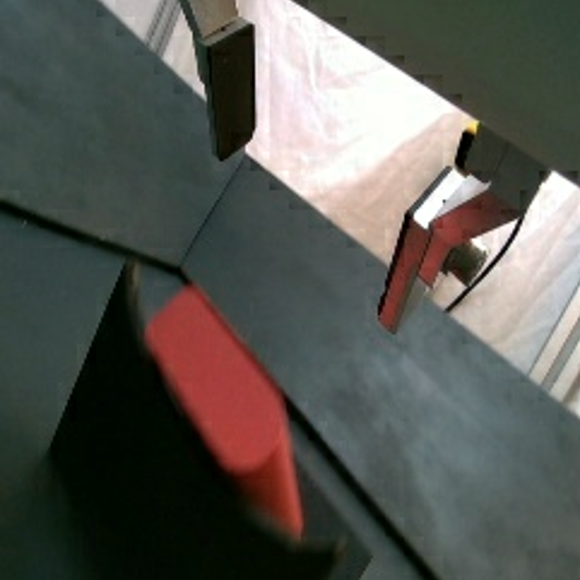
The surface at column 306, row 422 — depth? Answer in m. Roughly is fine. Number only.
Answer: 0.35
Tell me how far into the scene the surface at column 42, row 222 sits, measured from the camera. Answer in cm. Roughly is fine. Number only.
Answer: 33
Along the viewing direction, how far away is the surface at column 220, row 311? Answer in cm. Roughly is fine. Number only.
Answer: 42
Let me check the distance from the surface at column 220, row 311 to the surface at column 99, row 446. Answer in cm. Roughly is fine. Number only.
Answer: 27
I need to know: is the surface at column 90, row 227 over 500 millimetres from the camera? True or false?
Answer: false
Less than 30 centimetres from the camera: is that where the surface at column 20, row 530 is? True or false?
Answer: true
